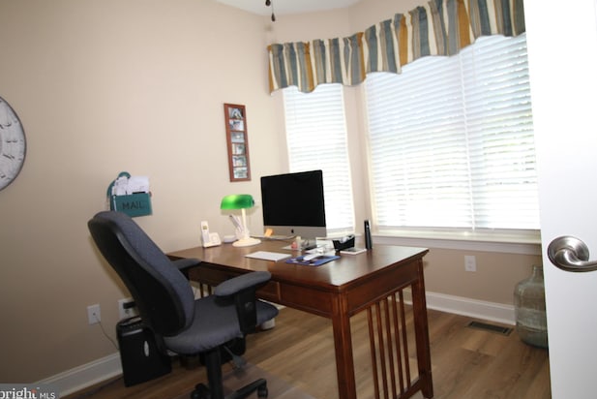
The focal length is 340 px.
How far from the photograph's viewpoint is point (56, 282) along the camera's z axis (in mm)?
2086

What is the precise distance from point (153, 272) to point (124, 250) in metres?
0.13

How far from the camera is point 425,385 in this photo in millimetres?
1724

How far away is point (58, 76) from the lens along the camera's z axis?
6.91ft

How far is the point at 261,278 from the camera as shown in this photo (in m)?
1.51

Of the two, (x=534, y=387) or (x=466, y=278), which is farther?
(x=466, y=278)

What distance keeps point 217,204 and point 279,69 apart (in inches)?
53.7

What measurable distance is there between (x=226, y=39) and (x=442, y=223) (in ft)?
7.82

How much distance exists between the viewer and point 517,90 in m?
2.25

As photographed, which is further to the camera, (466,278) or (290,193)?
(466,278)

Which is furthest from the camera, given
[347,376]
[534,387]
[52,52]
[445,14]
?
[445,14]

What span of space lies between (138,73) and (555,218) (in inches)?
102

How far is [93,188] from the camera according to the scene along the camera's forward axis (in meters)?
2.22

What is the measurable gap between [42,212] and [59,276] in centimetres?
40

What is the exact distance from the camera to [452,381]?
1854mm

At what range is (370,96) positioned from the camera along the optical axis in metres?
3.09

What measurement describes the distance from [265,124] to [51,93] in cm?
160

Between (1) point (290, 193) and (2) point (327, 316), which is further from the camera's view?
(1) point (290, 193)

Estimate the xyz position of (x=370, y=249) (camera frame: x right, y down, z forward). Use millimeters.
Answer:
(395, 275, 1866)

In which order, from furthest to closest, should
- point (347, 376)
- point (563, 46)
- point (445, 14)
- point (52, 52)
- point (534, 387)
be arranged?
point (445, 14)
point (52, 52)
point (534, 387)
point (347, 376)
point (563, 46)

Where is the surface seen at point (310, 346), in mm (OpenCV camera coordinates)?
(84, 1049, 2427)

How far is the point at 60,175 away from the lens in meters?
2.10

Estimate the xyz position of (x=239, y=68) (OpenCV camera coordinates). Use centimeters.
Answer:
(-52, -115, 298)
